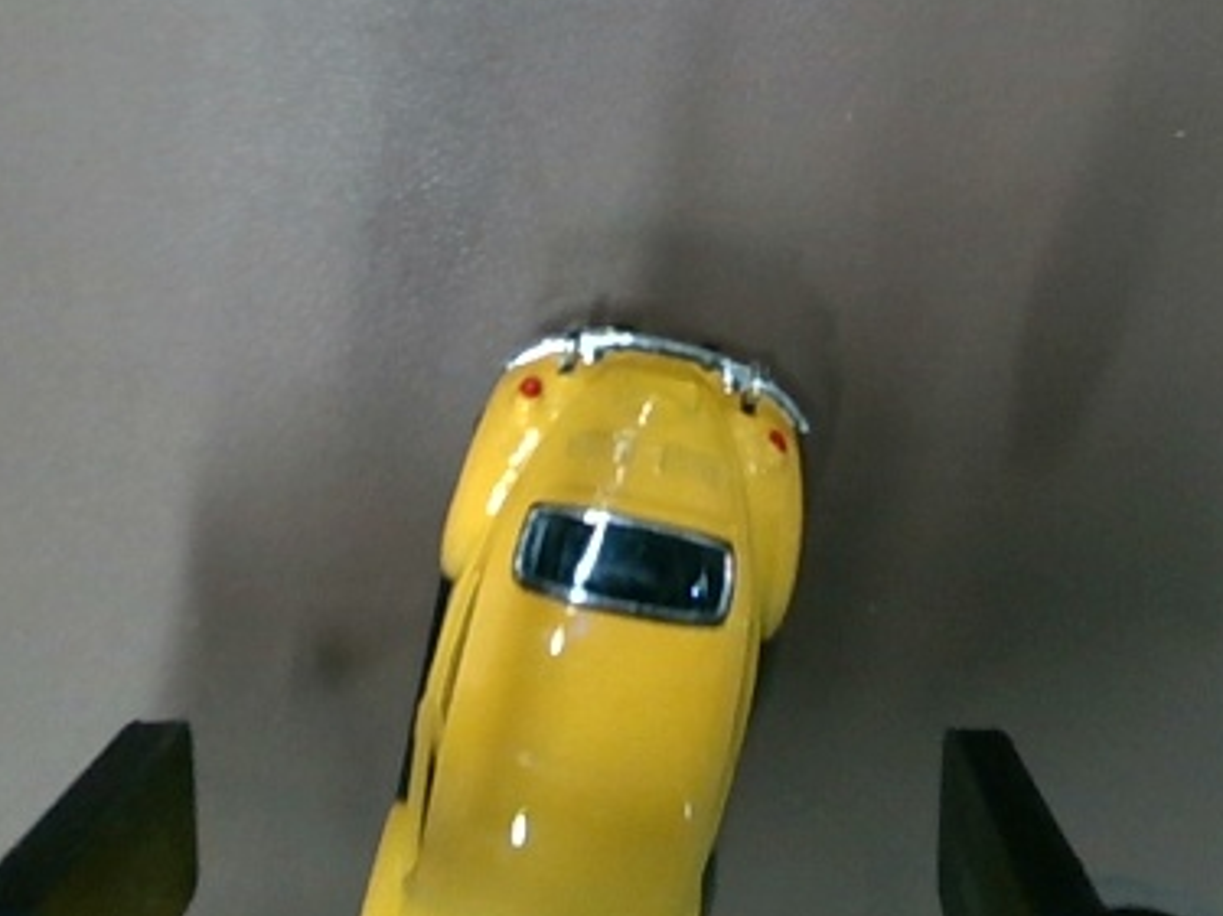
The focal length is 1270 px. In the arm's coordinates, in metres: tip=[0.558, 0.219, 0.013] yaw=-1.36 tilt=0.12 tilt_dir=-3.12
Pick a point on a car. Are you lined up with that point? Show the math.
Car: pixel (595, 705)
Spot straight below the gripper: (573, 752)
Gap right in the picture ≈ 0.005 m
Gap up in the picture ≈ 0.019 m
Picture right, in the arm's axes = (cos(yaw), sin(yaw)) = (cos(-1.36), sin(-1.36)) = (0.209, -0.978)
Picture up, in the arm's axes = (-sin(yaw), cos(yaw)) = (0.978, 0.209)
Move = gap right × picture right + gap up × picture up = 0.005 × (0.209, -0.978) + 0.019 × (0.978, 0.209) = (0.020, -0.001) m
Goal = tip + move = (0.558, 0.219) + (0.020, -0.001) = (0.578, 0.218) m
Length of the move = √(0.020² + (-0.001)²) = 0.02002 m
Lined up (within 0.02 m)? 0.02002 ≥ 0.02, so no
